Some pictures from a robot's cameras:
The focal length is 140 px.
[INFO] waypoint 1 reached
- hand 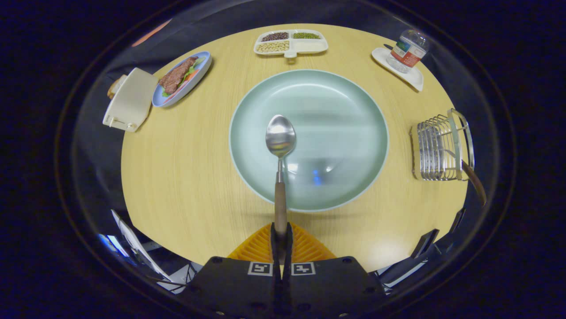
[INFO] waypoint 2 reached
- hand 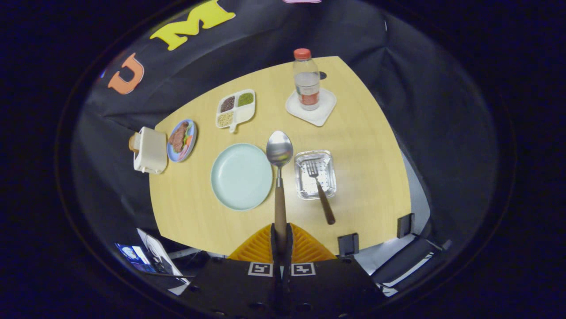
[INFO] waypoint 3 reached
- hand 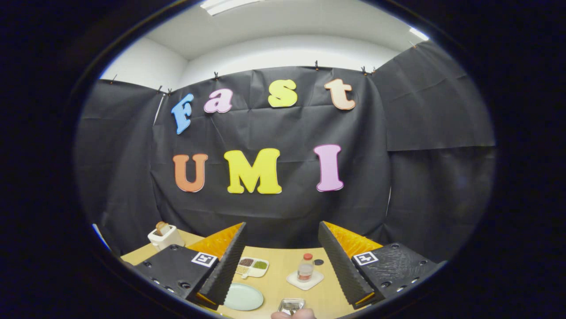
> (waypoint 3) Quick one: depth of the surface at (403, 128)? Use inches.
The depth is 24.8 inches.
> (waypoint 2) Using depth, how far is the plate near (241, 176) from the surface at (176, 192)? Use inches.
~14.1 inches
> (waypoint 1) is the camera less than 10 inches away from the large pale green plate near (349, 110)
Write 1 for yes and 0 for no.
1
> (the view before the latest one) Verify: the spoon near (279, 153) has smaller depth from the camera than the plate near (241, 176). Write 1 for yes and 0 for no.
1
